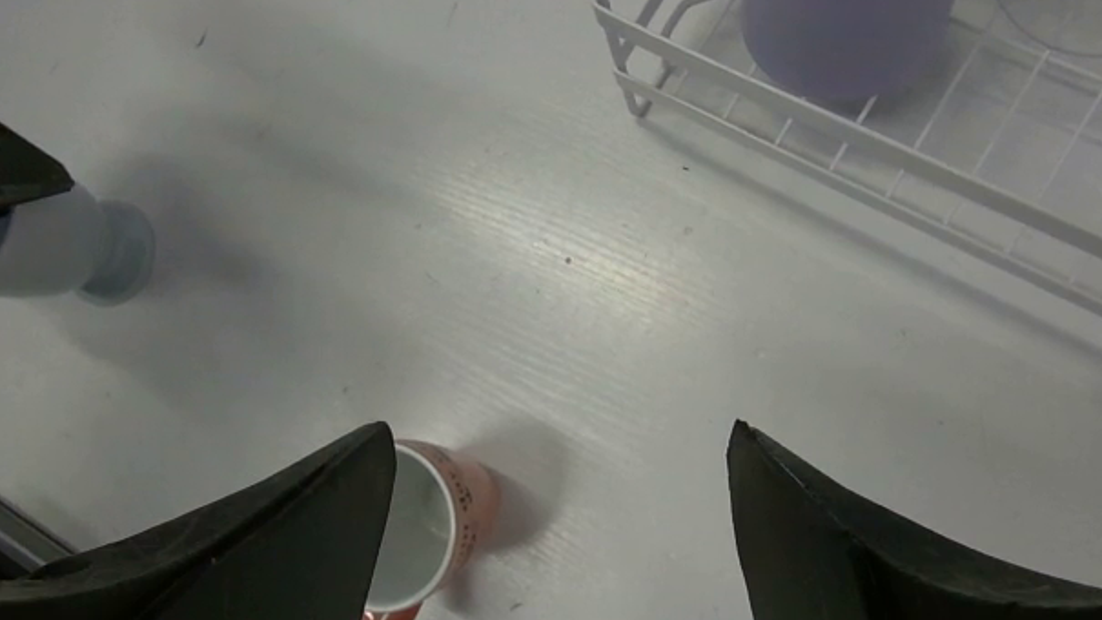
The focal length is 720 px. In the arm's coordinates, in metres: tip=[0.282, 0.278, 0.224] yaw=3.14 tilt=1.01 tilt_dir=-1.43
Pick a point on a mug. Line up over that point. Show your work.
Mug: at (419, 522)
Spot straight below the gripper: (674, 443)
Offset right in the image ≈ -0.118 m
Offset up in the image ≈ -0.038 m
Image right, in the arm's axes = (cos(yaw), sin(yaw)) = (cos(3.14), sin(3.14)) = (-1.000, 0.002)
Image up, in the arm's axes = (-sin(yaw), cos(yaw)) = (-0.002, -1.000)
Move = offset right × image right + offset up × image up = -0.118 × (-1.000, 0.002) + (-0.038) × (-0.002, -1.000) = (0.118, 0.038) m
Target = tip + move = (0.282, 0.278) + (0.118, 0.038) = (0.400, 0.316) m
Distance to move = √(0.118² + 0.038²) = 0.124 m
Already lined up (within 0.02 m)? 0.124 ≥ 0.02, so no
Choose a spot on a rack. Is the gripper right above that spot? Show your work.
Rack: at (1015, 150)
Spot straight below the gripper: (674, 443)
Offset right in the image ≈ 0.162 m
Offset up in the image ≈ 0.136 m
Image right, in the arm's axes = (cos(yaw), sin(yaw)) = (cos(3.14), sin(3.14)) = (-1.000, 0.002)
Image up, in the arm's axes = (-sin(yaw), cos(yaw)) = (-0.002, -1.000)
Move = offset right × image right + offset up × image up = 0.162 × (-1.000, 0.002) + 0.136 × (-0.002, -1.000) = (-0.162, -0.136) m
Target = tip + move = (0.282, 0.278) + (-0.162, -0.136) = (0.120, 0.142) m
Distance to move = √((-0.162)² + (-0.136)²) = 0.212 m
Lined up (within 0.02 m)? 0.212 ≥ 0.02, so no
